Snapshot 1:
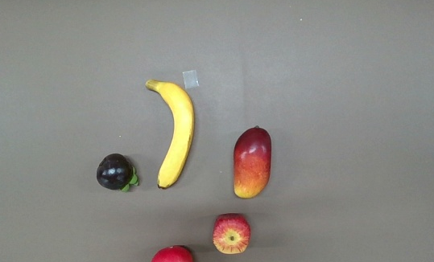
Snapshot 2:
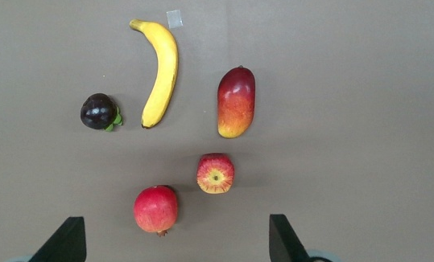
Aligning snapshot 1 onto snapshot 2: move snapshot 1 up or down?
up
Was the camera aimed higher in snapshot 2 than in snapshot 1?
no
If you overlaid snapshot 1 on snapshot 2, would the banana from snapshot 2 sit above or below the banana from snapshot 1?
above
